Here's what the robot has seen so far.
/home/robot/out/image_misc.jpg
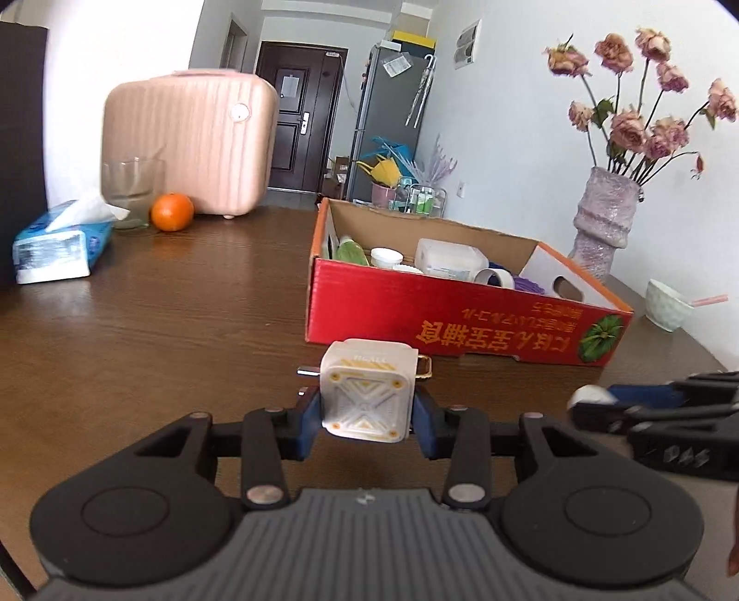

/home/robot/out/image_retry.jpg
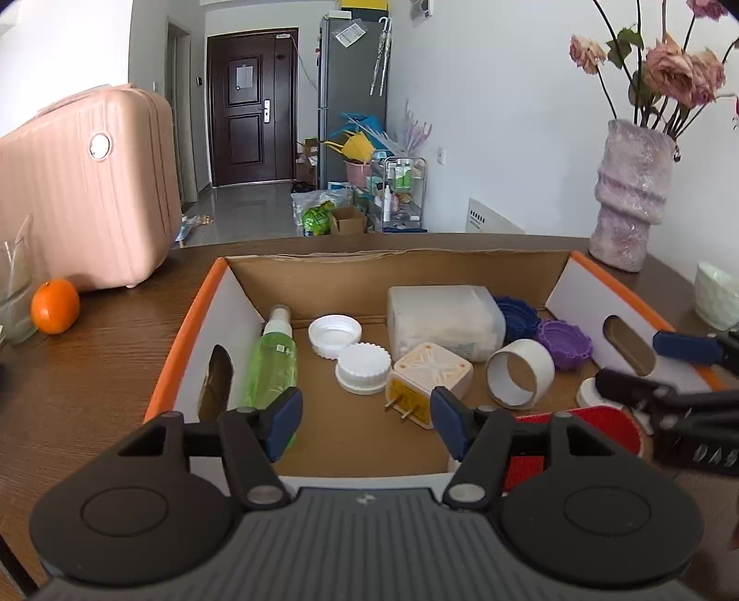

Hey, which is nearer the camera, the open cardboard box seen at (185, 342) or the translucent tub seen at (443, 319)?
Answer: open cardboard box
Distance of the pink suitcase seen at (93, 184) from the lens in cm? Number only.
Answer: 25.7
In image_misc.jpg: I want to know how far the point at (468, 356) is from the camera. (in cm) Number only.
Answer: 28.8
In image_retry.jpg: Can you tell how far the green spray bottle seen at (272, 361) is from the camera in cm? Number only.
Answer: 21.8
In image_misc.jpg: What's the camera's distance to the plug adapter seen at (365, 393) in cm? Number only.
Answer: 13.6
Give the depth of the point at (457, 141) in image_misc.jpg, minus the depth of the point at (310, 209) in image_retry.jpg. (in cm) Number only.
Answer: -45.9
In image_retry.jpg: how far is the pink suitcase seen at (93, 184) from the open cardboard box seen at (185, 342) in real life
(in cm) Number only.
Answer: 26.0
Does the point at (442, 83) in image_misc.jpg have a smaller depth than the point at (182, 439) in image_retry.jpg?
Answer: no
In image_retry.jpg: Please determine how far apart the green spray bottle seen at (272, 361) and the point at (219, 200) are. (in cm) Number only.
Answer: 385.3
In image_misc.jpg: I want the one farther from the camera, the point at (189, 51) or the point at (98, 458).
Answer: point at (189, 51)
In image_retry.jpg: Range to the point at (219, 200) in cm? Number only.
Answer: 349.7
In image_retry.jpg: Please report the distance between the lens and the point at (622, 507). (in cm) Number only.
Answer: 4.5
